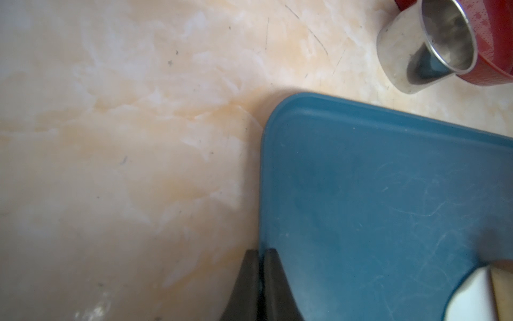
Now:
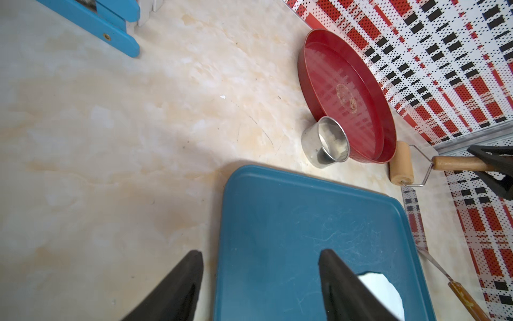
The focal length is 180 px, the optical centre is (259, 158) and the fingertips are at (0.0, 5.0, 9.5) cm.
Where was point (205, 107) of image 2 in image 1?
out of view
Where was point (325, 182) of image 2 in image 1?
[428, 123]
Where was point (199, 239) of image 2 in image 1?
[211, 218]
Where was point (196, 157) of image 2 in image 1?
[195, 79]
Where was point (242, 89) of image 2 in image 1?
out of view
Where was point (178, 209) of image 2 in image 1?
[170, 170]
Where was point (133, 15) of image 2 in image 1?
out of view
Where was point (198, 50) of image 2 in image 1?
out of view
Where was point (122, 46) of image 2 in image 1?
out of view
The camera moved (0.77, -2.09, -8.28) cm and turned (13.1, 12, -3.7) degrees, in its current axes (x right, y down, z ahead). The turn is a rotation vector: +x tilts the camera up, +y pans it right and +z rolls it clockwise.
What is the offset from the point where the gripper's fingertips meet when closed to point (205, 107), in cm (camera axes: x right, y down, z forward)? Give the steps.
In image 1: out of view, so can't triangulate
Depth ≈ 21.0 cm
Right of the camera ≈ -6.3 cm
Down from the camera ≈ -5.6 cm
From the fingertips = (right, down, depth) − fingertips = (-6.3, -5.6, 21.0) − (0.0, 5.0, 9.5) = (-6.3, -10.6, 11.5) cm
Is that point where the fingertips would close? no
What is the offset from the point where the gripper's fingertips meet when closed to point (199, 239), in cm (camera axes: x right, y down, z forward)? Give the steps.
In image 1: (211, 218)
Lens distortion: small
Corrected for the turn = (211, 218) rotated by (-13.1, -12, 3.7) degrees = (152, 272)
Parallax in x = 152 − 199 = -47 px
Pixels from centre = 152 − 259 = -107 px
Depth = (focal length × move right − pixels from centre × move ahead) ÷ parallax = (180 × 0.77 − (-107) × (-8.28)) ÷ (-47) = (138.6 − 885.96) ÷ (-47) = -747.36 ÷ (-47) = 15.9 cm
Right of the camera ≈ -5.3 cm
Down from the camera ≈ 6.7 cm
From the fingertips = (right, down, depth) − fingertips = (-5.3, 6.7, 15.9) − (0.0, 5.0, 9.5) = (-5.3, 1.7, 6.4) cm
Is that point where the fingertips would close? no
